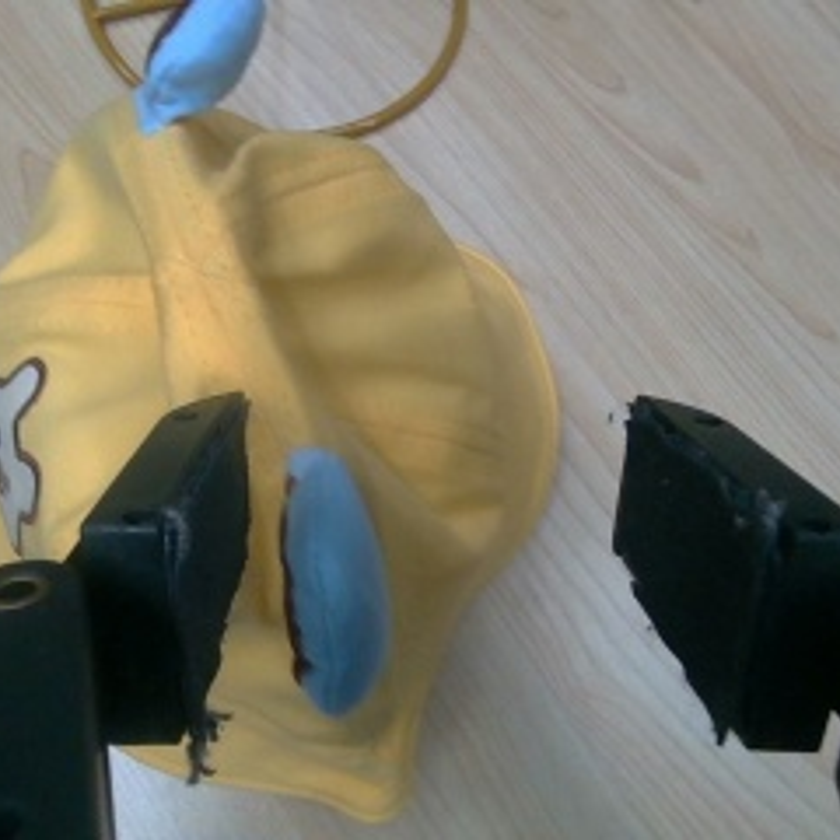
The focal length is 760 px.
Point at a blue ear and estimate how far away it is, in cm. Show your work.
Position in the image: (330, 547)
Edges: (288, 586), (382, 575)
Size in pixels = sqrt((382 - 288)^2 + (586 - 575)^2) = 95 px
True size: about 1.6 cm
Distance = focal length * true size / size in pixels = 760 * 1.6 / 95 = 12.8 cm
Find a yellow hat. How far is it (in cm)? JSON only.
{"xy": [239, 264], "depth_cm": 13.9}
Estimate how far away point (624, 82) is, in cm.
32.4
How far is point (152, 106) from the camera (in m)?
0.155
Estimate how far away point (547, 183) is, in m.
0.307
